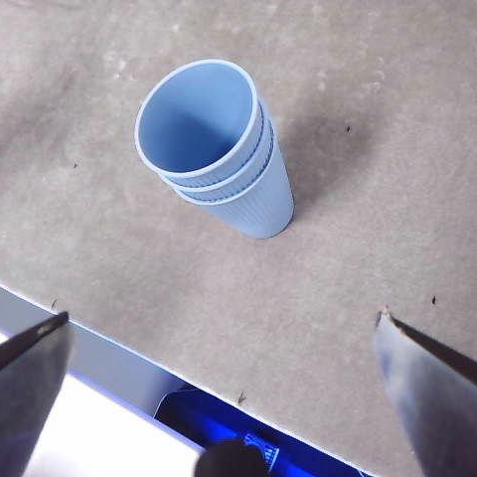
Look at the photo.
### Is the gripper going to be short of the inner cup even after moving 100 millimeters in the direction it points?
Yes.

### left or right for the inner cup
Left.

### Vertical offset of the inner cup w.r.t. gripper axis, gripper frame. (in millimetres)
Up: 37 millimeters.

